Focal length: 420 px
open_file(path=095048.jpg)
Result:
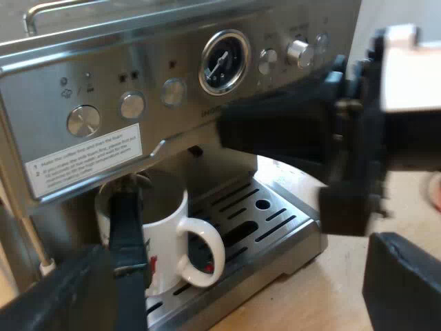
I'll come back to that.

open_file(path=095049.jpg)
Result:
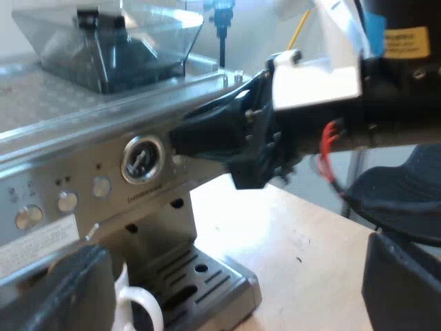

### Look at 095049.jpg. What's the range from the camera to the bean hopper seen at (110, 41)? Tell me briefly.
Depth: 14.7 inches.

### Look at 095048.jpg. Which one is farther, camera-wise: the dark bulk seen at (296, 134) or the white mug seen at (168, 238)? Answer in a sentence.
The white mug sits farther back.

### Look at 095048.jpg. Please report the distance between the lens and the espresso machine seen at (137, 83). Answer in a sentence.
That's 9.6 inches.

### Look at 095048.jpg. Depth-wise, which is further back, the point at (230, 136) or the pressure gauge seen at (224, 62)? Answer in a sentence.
That's the pressure gauge seen at (224, 62).

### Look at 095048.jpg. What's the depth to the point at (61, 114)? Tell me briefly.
Looks like 8.8 inches.

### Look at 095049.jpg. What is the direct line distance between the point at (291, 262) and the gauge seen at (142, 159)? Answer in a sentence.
It comes to 15.4 inches.

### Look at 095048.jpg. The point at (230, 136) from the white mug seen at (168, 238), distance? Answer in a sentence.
It comes to 6.1 inches.

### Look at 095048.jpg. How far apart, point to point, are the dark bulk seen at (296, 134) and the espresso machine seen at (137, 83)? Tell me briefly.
roughly 3.9 inches

